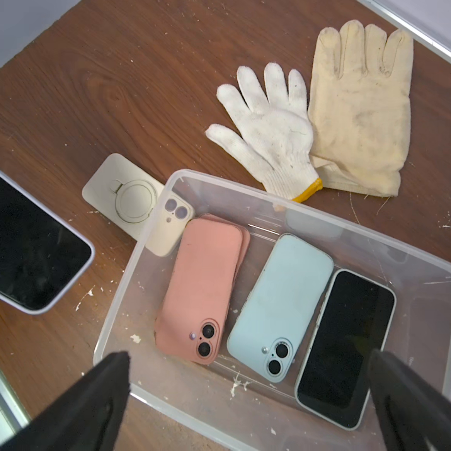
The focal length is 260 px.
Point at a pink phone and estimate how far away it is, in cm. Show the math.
Pixel: (189, 322)
Edges: (170, 279), (229, 296)
Span in the image = √((229 - 170)² + (296 - 279)²) = 61 px
Real span ≈ 7.3 cm
Depth = focal length × real span / span in the image = 260 × 7.3 / 61 = 31.1 cm
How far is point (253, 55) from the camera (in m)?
0.42
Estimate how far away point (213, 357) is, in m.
0.28
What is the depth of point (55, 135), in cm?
40.2
